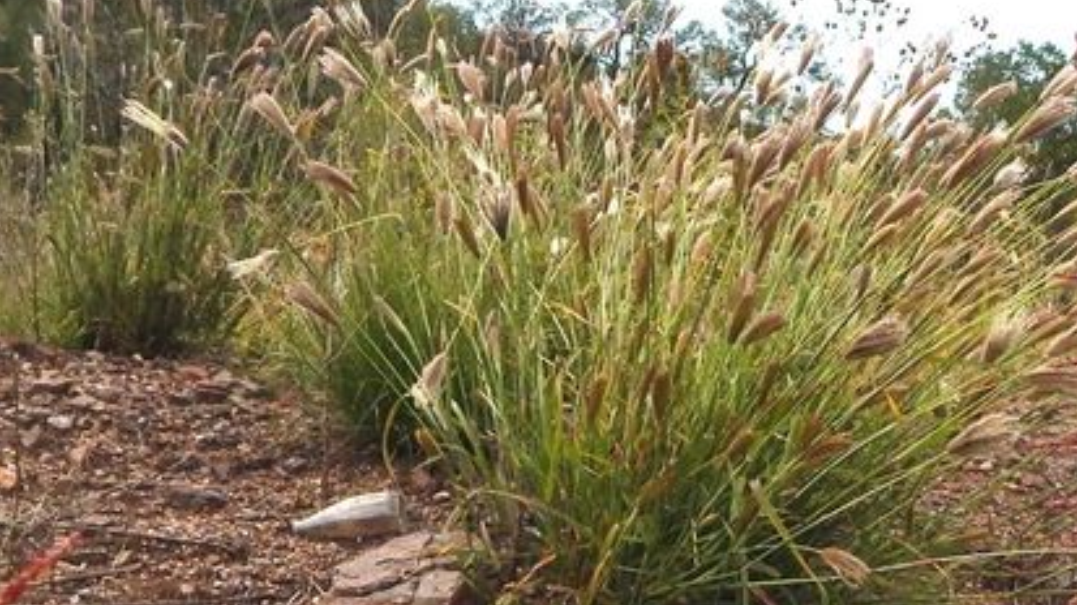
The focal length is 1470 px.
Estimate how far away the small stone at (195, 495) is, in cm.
279.8
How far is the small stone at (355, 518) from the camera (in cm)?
264.1
